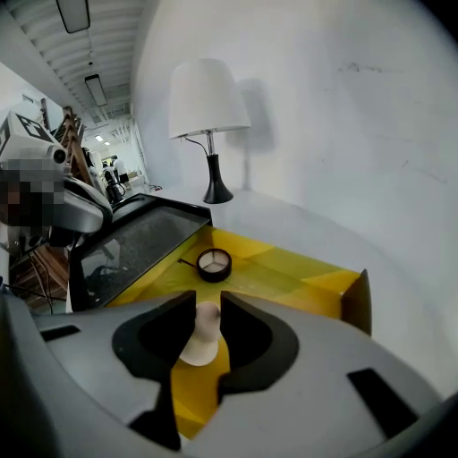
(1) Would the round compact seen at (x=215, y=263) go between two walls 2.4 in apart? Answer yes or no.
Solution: yes
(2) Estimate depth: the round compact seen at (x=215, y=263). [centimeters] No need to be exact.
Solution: 18 cm
